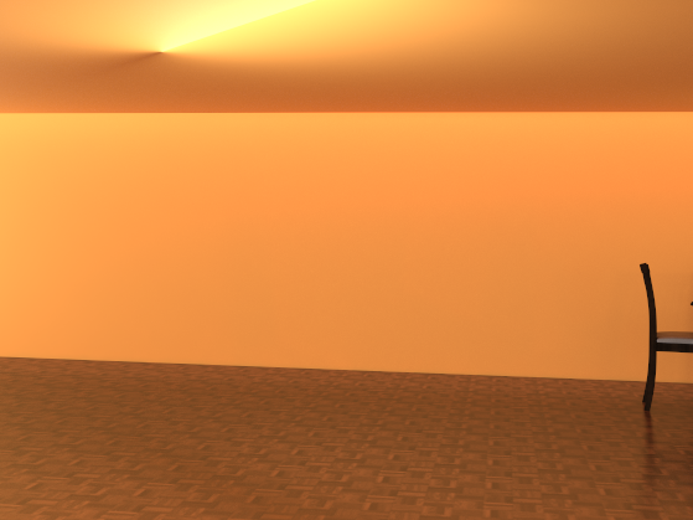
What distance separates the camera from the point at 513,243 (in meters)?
7.36

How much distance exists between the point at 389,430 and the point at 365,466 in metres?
0.82

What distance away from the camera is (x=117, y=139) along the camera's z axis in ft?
25.3

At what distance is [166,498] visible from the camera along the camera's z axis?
12.9 feet

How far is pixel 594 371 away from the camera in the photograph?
7.32m

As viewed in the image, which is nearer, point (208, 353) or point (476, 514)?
point (476, 514)

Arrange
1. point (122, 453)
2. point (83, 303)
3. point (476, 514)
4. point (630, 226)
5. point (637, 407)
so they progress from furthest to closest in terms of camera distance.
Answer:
point (83, 303)
point (630, 226)
point (637, 407)
point (122, 453)
point (476, 514)

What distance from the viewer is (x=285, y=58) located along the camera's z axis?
4807 mm

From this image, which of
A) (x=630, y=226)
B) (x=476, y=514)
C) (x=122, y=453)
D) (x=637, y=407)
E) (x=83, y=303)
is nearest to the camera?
(x=476, y=514)

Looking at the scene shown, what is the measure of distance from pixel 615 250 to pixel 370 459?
10.6ft

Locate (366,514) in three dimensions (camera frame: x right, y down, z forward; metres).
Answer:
(0.07, 0.87, 3.79)

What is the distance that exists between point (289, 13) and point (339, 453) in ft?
6.48

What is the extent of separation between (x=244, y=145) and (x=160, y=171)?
0.63 metres

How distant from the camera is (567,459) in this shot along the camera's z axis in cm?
476

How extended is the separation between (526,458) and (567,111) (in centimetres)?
277

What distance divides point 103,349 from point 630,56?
454 centimetres

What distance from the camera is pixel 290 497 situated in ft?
13.1

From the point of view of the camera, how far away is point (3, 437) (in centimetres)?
497

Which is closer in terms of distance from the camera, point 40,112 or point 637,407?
point 637,407

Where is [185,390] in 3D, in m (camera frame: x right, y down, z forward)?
(-0.95, 0.77, 6.48)

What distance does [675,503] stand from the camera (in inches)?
159

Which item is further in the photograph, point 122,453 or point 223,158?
point 223,158

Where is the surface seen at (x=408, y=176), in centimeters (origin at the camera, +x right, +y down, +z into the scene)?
(42, -56, 745)
